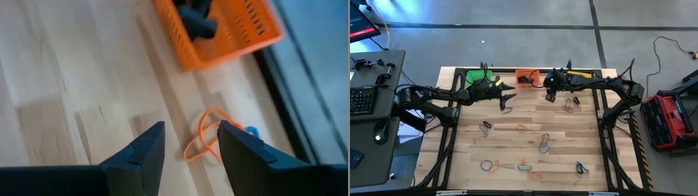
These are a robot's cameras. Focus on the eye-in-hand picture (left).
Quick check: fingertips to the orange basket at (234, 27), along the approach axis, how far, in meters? 0.154 meters
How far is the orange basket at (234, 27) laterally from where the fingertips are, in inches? 2.5 inches to the right
